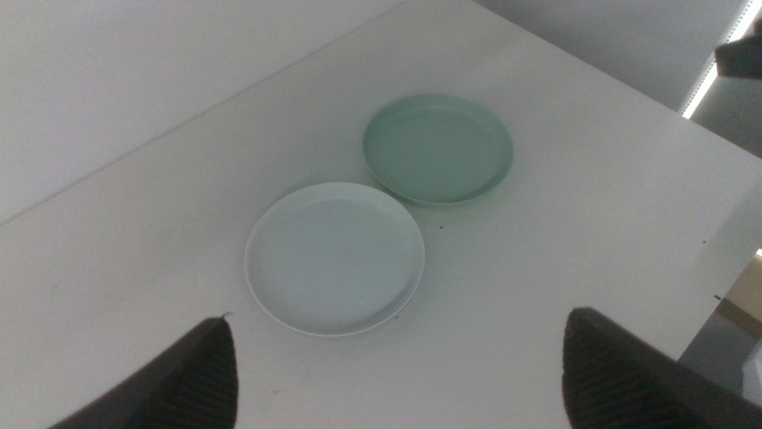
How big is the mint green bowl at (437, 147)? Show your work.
True span ≈ 18.1 cm
Edges: (363, 149), (512, 149)
Span in the image = 512 - 363 = 149 px
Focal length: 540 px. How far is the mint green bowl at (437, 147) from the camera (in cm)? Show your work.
Distance = focal length × true span / span in the image = 540 × 18.1 / 149 = 65.6 cm
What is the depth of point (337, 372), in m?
0.504
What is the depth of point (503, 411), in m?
0.484
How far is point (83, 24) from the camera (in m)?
0.537
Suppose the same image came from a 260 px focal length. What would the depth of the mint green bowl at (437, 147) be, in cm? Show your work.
Distance = focal length × true span / span in the image = 260 × 18.1 / 149 = 31.6 cm
